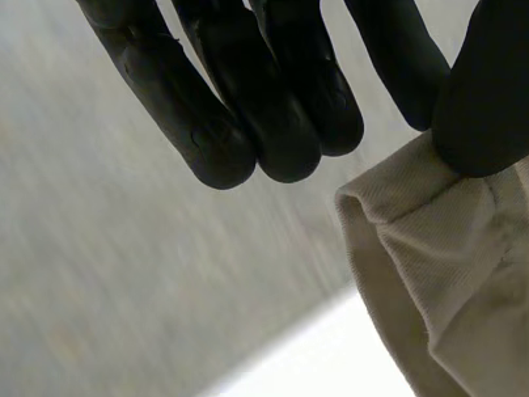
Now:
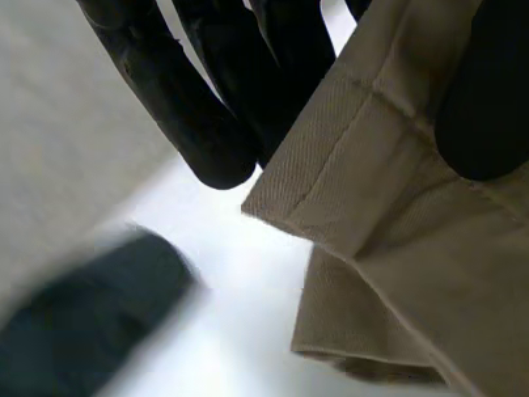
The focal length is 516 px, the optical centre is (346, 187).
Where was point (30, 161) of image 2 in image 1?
[206, 311]
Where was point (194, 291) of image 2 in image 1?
out of view
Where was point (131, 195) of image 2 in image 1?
[266, 347]
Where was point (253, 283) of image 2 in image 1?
out of view
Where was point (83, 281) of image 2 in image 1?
out of view
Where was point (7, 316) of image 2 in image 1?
out of view
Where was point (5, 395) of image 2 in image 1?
out of view
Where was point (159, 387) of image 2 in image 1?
out of view
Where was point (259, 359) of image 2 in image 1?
out of view
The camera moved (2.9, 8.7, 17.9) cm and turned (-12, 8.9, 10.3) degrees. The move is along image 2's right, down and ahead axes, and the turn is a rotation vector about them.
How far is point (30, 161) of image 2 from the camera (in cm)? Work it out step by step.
Same point in image 1: (206, 311)
Lens distortion: small
Without the rotation = (206, 311) rotated by (12, -8.9, -10.3) degrees = (138, 235)
Disparity in x = 138 - 30 = 108 px
Pixels from centre = 138 - 346 = -208 px
Depth = (focal length * move right - pixels from centre * move ahead) / disparity = (516 * 2.9 - (-208) * 17.9) / 108 = (1496.4 - (-3723.2)) / 108 = 5219.6 / 108 = 48.3 cm
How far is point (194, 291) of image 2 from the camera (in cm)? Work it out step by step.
Same point in image 1: out of view, so can't triangulate
Depth: about 27.3 cm
